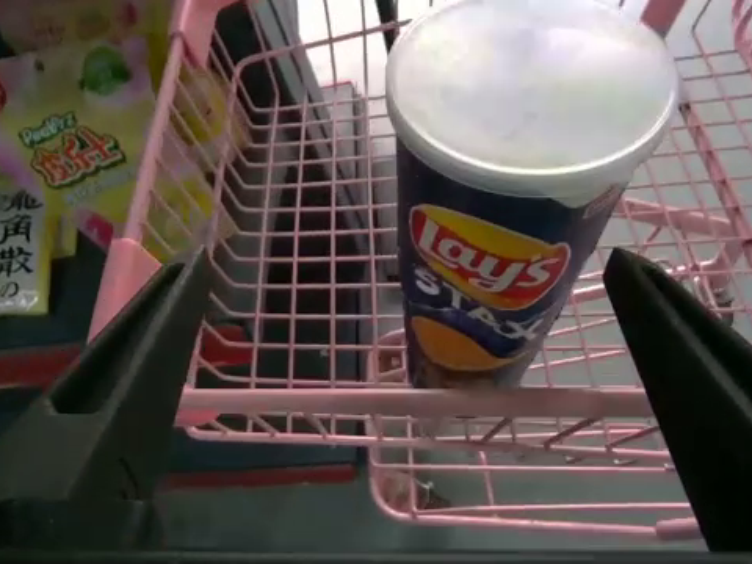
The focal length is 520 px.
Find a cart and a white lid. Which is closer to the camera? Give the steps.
Cart: at (536, 484), depth ≈ 80.7 cm
White lid: at (533, 80), depth ≈ 12.1 cm
Compare the depths: 12.1 < 80.7
Closer: white lid
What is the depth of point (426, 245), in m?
0.151
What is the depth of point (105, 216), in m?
0.432
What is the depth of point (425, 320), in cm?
19.7
